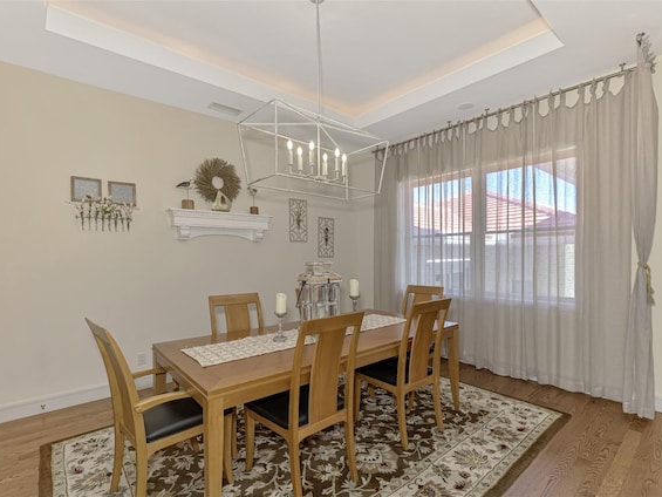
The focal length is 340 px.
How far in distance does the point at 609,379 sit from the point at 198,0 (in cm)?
442

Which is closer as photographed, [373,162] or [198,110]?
[198,110]

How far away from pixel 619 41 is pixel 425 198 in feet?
7.33

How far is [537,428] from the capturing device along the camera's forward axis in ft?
8.28

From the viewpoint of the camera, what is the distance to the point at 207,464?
60.5 inches

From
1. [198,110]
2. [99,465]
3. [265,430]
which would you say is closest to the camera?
[99,465]

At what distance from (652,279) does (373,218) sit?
3.15 metres

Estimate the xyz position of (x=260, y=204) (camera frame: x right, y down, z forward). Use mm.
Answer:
(-867, -543, 4228)

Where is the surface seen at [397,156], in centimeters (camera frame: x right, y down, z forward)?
(92, -127, 472)

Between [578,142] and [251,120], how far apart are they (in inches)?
131

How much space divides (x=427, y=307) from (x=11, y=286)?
3238mm

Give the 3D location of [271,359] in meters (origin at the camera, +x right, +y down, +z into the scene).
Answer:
(-0.35, 0.64, 1.98)

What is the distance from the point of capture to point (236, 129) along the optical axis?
404 centimetres

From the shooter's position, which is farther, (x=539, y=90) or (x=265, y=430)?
(x=539, y=90)

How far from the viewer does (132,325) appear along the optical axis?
332 centimetres

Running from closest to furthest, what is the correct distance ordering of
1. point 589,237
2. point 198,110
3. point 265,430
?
point 265,430 < point 589,237 < point 198,110

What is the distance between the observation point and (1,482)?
198 centimetres

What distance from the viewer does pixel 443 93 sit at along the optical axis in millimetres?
3363

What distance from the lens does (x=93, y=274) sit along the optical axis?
123 inches

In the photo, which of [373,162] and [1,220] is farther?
[373,162]

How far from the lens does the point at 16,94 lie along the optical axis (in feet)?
9.13

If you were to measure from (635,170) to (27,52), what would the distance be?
483 cm

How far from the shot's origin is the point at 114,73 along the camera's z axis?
293 cm
